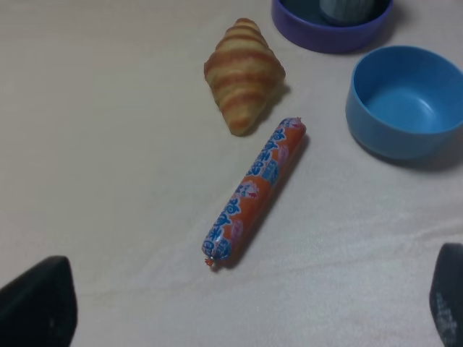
<question>Left or right: which way must the jaws travel to line up with the sausage at x=253, y=191?</question>
<answer>right</answer>
<question>Would the sausage at x=253, y=191 remain out ahead of the end effector after it moves 20 centimeters forward? Return a boolean.</question>
<answer>true</answer>
